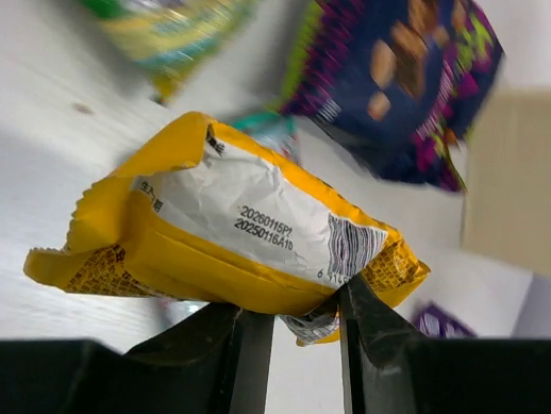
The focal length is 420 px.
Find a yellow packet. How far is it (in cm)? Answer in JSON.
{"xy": [226, 233], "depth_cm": 9.0}
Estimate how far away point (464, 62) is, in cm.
35.0
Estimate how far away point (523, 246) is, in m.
0.511
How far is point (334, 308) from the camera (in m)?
0.122
